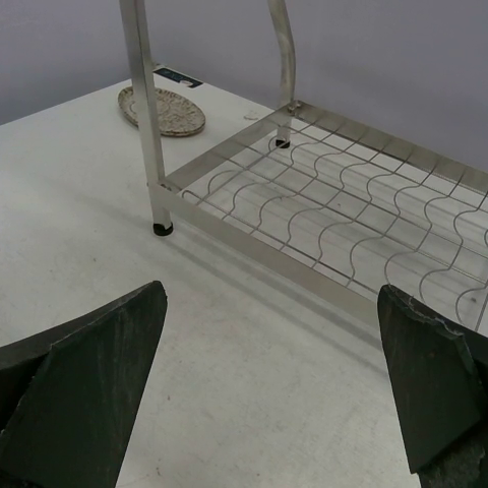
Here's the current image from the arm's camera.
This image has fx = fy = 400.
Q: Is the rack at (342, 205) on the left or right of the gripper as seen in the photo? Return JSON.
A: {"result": "right"}
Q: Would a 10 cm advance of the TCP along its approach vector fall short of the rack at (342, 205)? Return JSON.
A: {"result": true}
